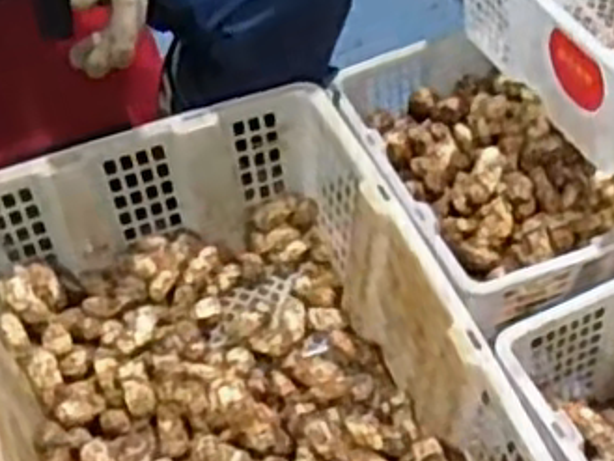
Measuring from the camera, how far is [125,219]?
99.2 centimetres

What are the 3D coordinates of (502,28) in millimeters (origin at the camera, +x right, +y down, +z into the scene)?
(214, -218, 1189)

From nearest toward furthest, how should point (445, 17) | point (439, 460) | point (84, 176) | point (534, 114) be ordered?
point (439, 460) → point (84, 176) → point (534, 114) → point (445, 17)

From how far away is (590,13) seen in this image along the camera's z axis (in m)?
1.291

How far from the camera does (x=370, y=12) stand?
1.578 m

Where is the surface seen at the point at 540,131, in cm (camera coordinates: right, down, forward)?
(25.1, -10.6, 116.1)

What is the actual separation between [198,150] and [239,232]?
0.344 ft

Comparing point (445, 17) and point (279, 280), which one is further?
point (445, 17)

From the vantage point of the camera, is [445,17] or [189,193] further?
[445,17]

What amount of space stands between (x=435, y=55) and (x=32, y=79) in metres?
0.488

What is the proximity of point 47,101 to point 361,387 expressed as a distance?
0.621 meters

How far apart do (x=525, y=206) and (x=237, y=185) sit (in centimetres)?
31.4

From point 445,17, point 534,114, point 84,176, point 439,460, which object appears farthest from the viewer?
point 445,17

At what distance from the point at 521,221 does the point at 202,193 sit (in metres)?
0.344

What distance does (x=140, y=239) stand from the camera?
1005 mm

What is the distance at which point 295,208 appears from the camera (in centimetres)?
103.9

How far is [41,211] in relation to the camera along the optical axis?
955mm

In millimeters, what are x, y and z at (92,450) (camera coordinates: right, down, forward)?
(-168, 173, 846)

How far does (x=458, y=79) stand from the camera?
1300mm

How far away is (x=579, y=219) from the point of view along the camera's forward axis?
43.79 inches

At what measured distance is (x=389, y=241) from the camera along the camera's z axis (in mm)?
886

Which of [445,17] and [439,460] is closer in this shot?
[439,460]

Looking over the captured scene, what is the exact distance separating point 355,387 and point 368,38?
746 millimetres
